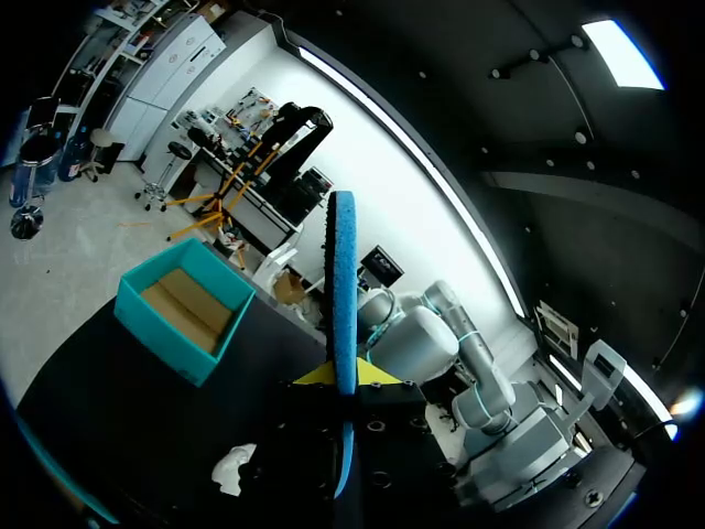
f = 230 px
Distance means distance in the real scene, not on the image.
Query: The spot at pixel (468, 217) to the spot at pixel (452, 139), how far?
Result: The distance of the spot at pixel (468, 217) from the spot at pixel (452, 139) is about 1.11 m.
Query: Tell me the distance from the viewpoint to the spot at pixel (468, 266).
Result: The spot at pixel (468, 266) lies at roughly 3.59 m from the camera.
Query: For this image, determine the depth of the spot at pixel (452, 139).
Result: The spot at pixel (452, 139) has a depth from the camera of 2.52 m.
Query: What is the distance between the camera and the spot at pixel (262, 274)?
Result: The camera depth at the spot at pixel (262, 274) is 2.41 m.
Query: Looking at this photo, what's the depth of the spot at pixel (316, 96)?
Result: In camera coordinates, the spot at pixel (316, 96) has a depth of 2.52 m.
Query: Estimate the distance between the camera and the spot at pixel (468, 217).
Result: The camera sees the spot at pixel (468, 217) at a depth of 2.90 m.
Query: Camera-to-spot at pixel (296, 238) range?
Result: The z-distance from the camera to the spot at pixel (296, 238) is 3.15 m.
